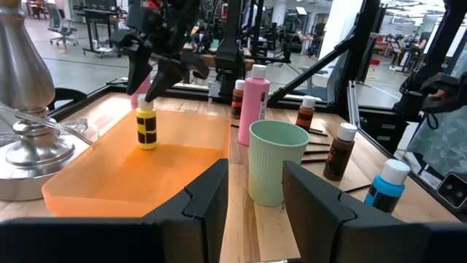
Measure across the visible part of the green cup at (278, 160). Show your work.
Actual size ≈ 13.2 cm
Edges: (277, 205), (279, 121)
Size in the image = √((279 − 277)² + (205 − 121)²) = 84 px
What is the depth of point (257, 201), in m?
0.380
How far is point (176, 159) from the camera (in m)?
0.460
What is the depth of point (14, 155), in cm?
33.0
